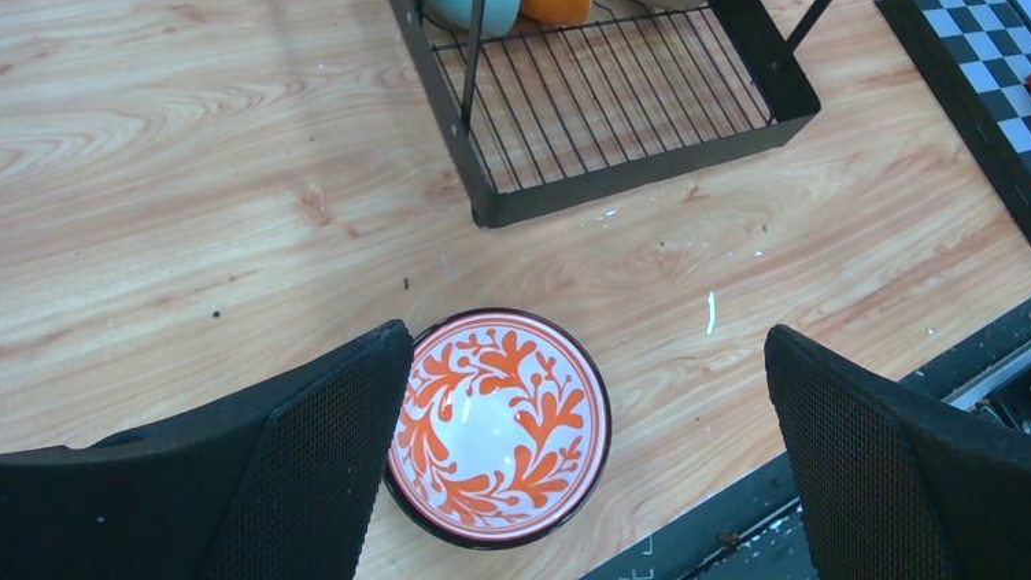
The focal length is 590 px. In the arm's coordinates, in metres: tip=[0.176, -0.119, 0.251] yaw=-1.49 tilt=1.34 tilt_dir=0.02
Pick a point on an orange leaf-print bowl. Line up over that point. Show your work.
Orange leaf-print bowl: at (499, 446)
Going straight down, the gripper lands at: (491, 452)
Error right in the picture ≈ 0.004 m
Error up in the picture ≈ 0.004 m
Picture right, in the arm's axes = (cos(yaw), sin(yaw)) = (cos(-1.49), sin(-1.49)) = (0.081, -0.997)
Picture up, in the arm's axes = (-sin(yaw), cos(yaw)) = (0.997, 0.081)
Move = error right · picture right + error up · picture up = 0.004 · (0.081, -0.997) + 0.004 · (0.997, 0.081) = (0.004, -0.004) m
Target = tip + move = (0.176, -0.119) + (0.004, -0.004) = (0.180, -0.123) m
Distance to move = √(0.004² + (-0.004)²) = 0.006 m
Lined up before the move (within 0.02 m)? 0.006 < 0.02, so yes
